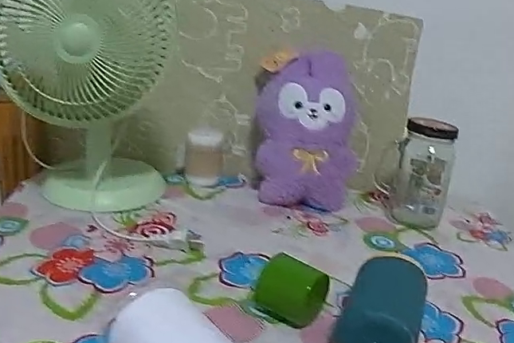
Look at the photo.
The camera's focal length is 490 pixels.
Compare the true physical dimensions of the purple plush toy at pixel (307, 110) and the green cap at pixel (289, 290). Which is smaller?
the green cap

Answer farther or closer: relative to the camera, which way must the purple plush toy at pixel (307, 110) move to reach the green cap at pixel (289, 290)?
closer

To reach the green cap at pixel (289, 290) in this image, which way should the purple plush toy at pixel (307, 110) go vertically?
down

